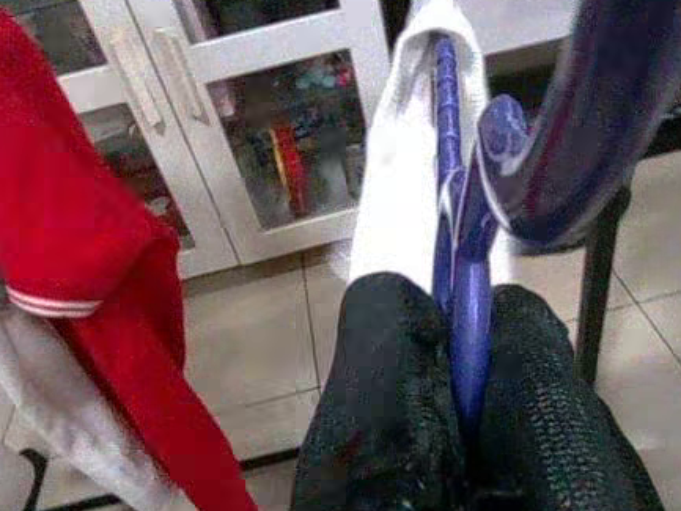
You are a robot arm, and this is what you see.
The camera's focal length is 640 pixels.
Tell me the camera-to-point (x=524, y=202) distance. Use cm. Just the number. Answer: 6.0
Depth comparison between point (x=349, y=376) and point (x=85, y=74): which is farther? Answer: point (x=85, y=74)
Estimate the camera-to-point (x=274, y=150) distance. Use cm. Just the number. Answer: 106.1
